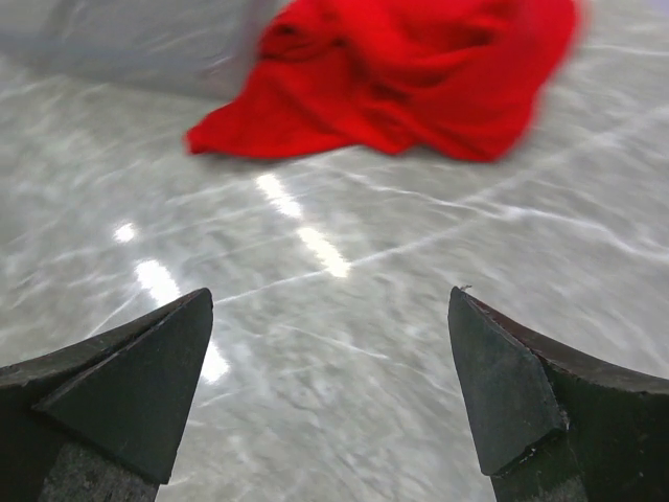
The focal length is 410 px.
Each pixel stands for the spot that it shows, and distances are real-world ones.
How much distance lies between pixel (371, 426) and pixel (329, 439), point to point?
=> Approximately 3.4 cm.
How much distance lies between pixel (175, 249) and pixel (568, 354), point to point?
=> Approximately 34.4 cm.
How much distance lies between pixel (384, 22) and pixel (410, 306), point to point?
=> Approximately 24.2 cm.
